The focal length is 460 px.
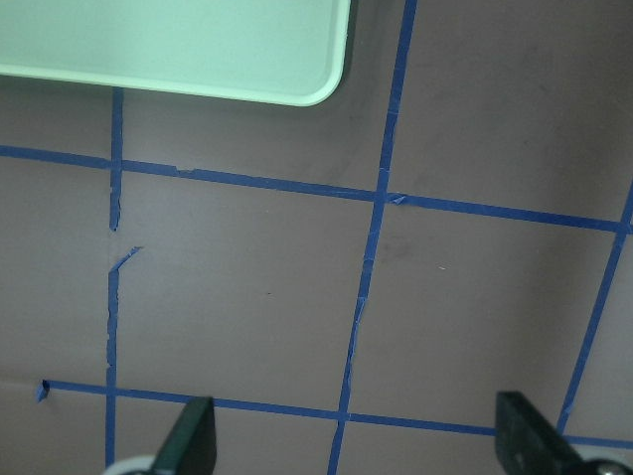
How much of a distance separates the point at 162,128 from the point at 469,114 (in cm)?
27.2

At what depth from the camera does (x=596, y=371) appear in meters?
0.475

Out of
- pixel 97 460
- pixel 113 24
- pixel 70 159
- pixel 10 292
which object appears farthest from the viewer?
pixel 97 460

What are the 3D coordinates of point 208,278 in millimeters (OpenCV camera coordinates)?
(-105, 40, 447)

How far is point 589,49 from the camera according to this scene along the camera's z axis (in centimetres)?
39.4

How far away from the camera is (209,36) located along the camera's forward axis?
389mm

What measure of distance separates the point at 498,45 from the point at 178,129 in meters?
0.287

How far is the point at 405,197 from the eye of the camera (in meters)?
0.427

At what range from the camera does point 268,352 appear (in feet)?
1.533

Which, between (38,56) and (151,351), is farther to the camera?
(151,351)

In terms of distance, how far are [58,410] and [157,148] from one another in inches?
11.85

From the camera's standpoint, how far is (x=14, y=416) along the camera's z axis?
486 mm

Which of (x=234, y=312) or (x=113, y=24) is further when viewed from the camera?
(x=234, y=312)

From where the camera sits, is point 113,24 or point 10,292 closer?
point 113,24

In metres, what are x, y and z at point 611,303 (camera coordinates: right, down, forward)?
(0.293, 0.066, 0.456)

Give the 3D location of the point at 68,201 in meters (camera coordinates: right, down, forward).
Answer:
(-0.230, -0.034, 0.426)

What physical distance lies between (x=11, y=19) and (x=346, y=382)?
44.9 cm

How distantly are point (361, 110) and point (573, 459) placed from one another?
34.1cm

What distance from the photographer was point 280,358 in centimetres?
46.9

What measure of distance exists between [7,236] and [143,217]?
0.433 ft

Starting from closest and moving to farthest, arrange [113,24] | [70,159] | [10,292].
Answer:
[113,24], [70,159], [10,292]

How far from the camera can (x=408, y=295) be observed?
0.452 metres

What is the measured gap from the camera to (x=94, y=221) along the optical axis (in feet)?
1.415
